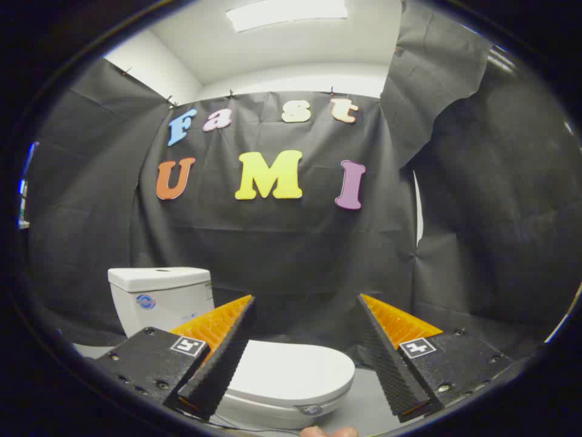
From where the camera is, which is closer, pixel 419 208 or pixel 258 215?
pixel 419 208

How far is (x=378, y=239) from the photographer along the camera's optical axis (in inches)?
38.65

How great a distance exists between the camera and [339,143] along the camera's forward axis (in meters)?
1.127

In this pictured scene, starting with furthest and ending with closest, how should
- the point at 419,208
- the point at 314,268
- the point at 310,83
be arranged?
1. the point at 310,83
2. the point at 314,268
3. the point at 419,208

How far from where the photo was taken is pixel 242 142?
1.187 metres

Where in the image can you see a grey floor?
[364, 403]

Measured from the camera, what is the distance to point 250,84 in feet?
4.299

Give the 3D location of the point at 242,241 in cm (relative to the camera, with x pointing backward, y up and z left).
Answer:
(-110.1, -15.3, 28.1)

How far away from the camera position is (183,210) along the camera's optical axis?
1153 mm

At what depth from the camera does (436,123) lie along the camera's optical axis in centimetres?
54.6

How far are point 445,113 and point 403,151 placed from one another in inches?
17.86

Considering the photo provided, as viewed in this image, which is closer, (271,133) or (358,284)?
(358,284)

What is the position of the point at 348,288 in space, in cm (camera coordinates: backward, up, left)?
(-98.5, -44.7, -31.3)

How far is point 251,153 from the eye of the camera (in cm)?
116.9

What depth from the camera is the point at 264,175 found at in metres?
1.137

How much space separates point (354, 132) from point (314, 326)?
144.3 centimetres

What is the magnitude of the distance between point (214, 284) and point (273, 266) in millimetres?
424

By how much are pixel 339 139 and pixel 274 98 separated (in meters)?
0.685
